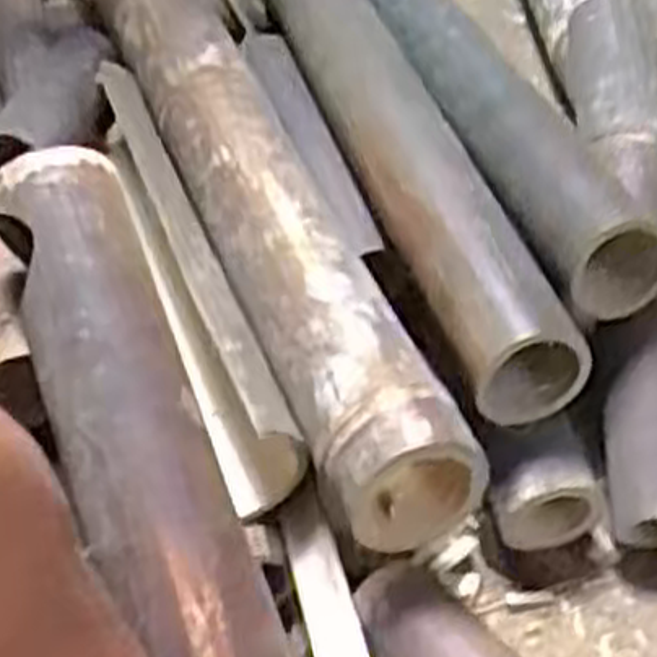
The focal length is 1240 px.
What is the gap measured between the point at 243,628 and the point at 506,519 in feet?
0.636

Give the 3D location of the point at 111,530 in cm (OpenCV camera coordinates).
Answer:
(-11.6, 10.9, 67.4)

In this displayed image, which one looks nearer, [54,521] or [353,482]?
[54,521]

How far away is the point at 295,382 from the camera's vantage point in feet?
2.389

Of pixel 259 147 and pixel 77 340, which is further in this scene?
pixel 259 147

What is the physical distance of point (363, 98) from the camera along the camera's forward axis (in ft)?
3.142

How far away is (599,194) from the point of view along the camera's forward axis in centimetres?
78.7

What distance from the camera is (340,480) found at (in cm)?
67.3

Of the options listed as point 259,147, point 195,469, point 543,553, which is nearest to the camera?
point 195,469

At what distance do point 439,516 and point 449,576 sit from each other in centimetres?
9.3

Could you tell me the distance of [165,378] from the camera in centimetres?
67.9

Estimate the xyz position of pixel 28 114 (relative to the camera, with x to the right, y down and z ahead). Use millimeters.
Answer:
(-225, -161, 961)

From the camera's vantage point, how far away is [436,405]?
684 millimetres

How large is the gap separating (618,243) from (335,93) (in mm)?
307

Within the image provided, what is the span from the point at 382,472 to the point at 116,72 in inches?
17.99

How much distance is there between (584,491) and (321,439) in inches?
6.77

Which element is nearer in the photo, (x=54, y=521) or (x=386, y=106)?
(x=54, y=521)

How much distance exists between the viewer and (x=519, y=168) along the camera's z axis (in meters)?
0.832

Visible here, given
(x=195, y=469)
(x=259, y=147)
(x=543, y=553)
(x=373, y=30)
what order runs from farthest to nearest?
(x=373, y=30), (x=259, y=147), (x=543, y=553), (x=195, y=469)

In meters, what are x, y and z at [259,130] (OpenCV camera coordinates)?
(-0.048, -0.138, 0.880)

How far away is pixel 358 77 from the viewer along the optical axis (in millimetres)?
981

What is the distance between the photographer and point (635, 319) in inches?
31.64

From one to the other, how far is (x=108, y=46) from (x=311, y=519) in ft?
1.550
